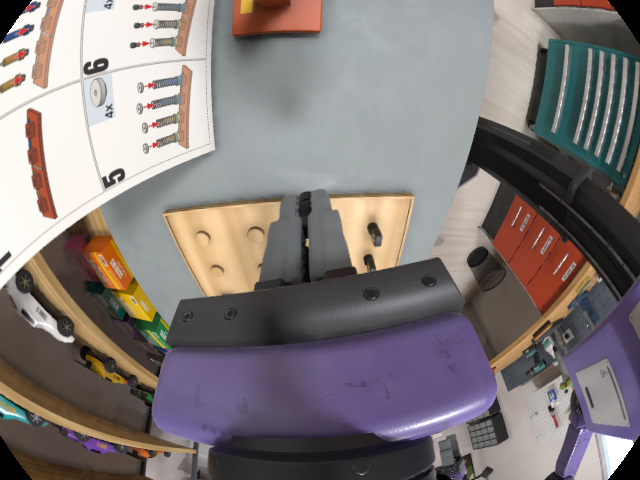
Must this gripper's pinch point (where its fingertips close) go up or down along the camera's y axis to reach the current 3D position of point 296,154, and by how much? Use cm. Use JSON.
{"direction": "up", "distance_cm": 8.1}

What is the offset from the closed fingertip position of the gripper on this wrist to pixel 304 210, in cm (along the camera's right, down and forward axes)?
(-0.1, 0.3, -1.8)

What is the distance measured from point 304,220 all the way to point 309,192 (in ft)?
0.110

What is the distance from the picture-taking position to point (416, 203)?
11.94 inches

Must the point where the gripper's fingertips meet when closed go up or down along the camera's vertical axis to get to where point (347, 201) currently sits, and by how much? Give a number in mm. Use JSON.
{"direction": "up", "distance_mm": 30}

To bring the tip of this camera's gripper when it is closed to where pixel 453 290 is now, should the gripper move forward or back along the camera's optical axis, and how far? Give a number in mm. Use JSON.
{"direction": "back", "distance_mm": 97}

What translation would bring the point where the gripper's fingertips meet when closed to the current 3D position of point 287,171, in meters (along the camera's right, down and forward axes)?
(-0.032, -0.063, 0.114)

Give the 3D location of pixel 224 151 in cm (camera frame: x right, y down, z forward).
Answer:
(-11.5, -10.7, 24.2)

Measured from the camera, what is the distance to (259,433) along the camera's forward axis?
0.035 meters

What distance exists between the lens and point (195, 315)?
65 millimetres

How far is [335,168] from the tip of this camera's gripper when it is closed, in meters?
0.136

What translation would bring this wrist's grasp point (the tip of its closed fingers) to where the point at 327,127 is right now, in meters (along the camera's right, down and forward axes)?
(0.017, -0.107, 0.082)

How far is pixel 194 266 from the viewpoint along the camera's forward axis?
0.346 meters

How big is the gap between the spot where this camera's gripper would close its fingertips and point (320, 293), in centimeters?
9.4

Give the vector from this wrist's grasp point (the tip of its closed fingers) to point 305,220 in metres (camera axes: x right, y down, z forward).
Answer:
(0.000, 0.009, -0.020)

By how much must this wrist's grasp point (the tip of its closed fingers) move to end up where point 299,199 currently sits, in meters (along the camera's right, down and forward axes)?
(-0.006, -0.008, 0.002)

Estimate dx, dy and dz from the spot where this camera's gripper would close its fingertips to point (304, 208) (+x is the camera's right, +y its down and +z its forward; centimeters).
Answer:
(-0.1, 0.1, -1.6)

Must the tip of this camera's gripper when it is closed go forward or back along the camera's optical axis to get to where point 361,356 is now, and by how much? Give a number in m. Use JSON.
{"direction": "back", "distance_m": 0.105}
